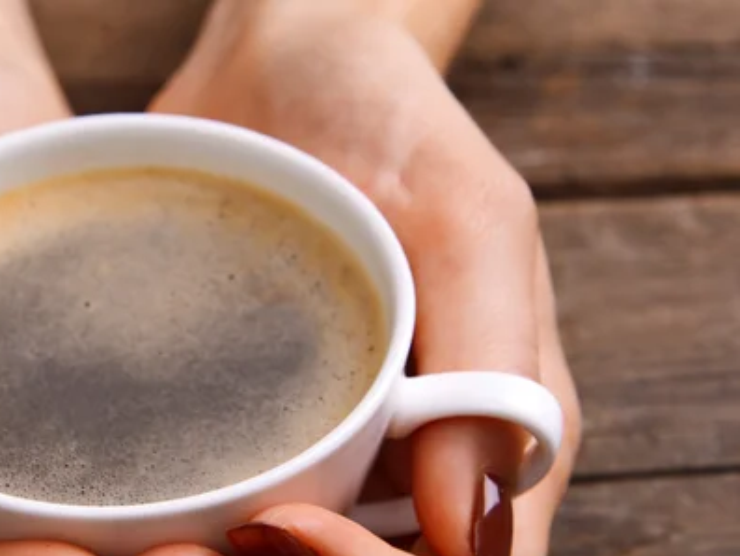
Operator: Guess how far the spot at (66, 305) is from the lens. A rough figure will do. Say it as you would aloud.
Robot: Thirty-six centimetres
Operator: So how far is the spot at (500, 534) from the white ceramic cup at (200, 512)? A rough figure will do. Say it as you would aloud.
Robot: Six centimetres
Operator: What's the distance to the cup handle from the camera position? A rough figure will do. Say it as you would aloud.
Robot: Thirty-two centimetres
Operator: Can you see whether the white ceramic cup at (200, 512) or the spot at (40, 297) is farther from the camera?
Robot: The spot at (40, 297)
